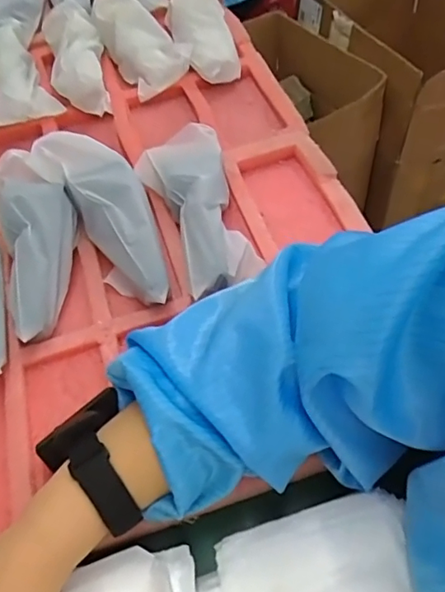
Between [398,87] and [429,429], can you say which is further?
[398,87]

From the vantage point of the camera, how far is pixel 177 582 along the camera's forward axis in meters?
0.328

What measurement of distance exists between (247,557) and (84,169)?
344mm

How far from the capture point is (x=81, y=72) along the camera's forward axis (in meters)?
0.604

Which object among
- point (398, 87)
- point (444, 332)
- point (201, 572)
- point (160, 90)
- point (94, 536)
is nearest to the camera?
point (444, 332)

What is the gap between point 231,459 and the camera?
32.4 centimetres

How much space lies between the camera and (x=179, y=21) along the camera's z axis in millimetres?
670

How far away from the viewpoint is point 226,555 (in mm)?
353

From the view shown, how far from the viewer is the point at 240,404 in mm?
320

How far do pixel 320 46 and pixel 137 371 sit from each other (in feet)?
3.344

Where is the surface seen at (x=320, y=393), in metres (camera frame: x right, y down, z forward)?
(0.050, 0.050, 0.273)

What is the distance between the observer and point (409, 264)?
255 mm

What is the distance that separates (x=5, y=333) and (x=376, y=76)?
0.928 meters

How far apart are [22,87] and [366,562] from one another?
0.613 m

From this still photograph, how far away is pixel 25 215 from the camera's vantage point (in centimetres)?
46.9

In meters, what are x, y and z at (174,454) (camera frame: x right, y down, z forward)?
(-0.029, 0.096, 0.321)

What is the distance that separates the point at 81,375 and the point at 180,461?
161 millimetres

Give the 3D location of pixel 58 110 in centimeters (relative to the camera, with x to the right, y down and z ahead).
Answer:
(-20.4, -23.0, 65.0)

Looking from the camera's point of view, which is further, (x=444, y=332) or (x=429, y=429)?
(x=429, y=429)

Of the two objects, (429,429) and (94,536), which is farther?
(94,536)

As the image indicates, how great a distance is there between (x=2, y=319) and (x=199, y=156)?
9.15 inches

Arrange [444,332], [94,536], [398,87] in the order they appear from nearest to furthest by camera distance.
[444,332] → [94,536] → [398,87]

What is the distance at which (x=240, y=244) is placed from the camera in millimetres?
487
